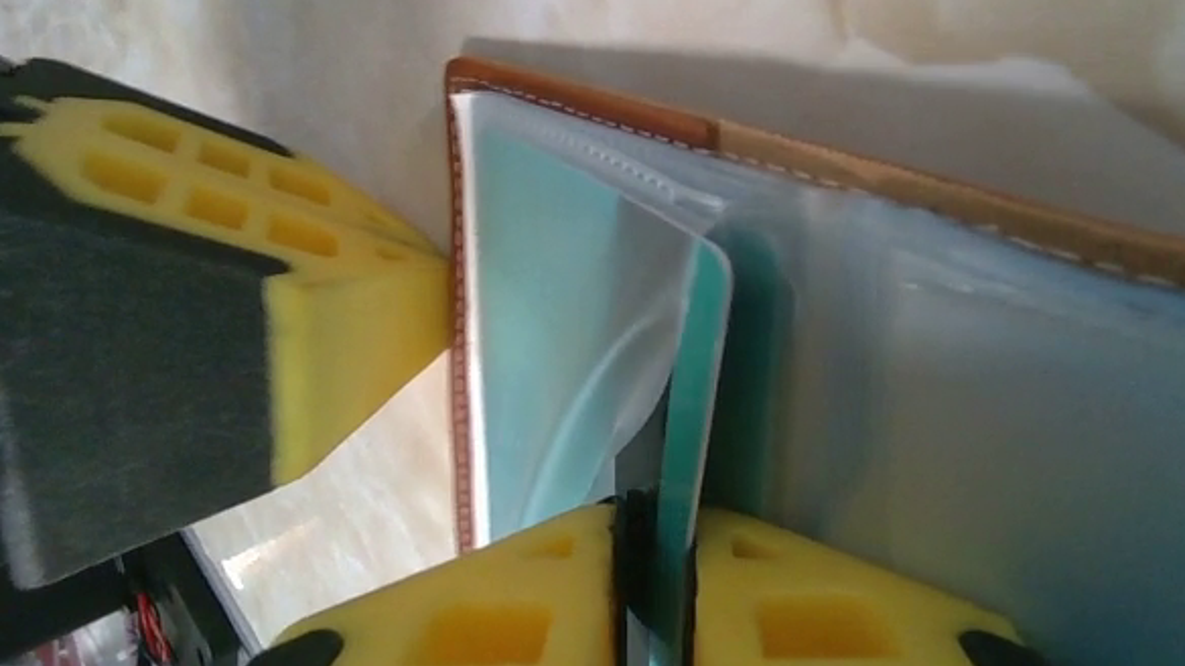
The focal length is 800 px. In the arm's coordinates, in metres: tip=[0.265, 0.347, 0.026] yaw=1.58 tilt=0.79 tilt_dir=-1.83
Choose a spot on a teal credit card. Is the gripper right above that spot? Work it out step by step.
Teal credit card: pixel (705, 380)
Where the gripper would land: (655, 546)
Gap right in the image ≈ 0.004 m
Gap up in the image ≈ 0.021 m
Image right, in the arm's axes = (cos(yaw), sin(yaw)) = (cos(1.58), sin(1.58)) = (-0.009, 1.000)
Image up, in the arm's axes = (-sin(yaw), cos(yaw)) = (-1.000, -0.009)
Move = gap right × image right + gap up × image up = 0.004 × (-0.009, 1.000) + 0.021 × (-1.000, -0.009) = (-0.021, 0.004) m
New position = tip + move = (0.265, 0.347) + (-0.021, 0.004) = (0.244, 0.351) m
Length of the move = √((-0.021)² + 0.004²) = 0.021 m
Lined up (within 0.02 m)? 0.021 ≥ 0.02, so no
